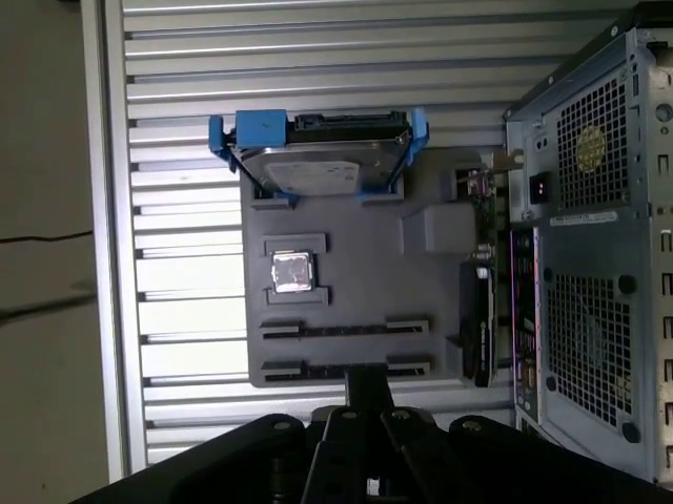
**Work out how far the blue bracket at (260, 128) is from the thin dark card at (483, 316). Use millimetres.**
Best guess: 201 millimetres.

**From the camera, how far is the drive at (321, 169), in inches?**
I'd estimate 10.7 inches.

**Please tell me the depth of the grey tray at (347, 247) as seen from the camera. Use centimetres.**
The grey tray at (347, 247) sits about 37.1 centimetres away.

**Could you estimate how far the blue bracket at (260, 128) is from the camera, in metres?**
I'd say 0.219 metres.

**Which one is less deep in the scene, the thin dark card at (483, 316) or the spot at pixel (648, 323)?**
Looks like the spot at pixel (648, 323).

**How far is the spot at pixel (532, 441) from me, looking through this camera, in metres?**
The depth is 0.101 metres.

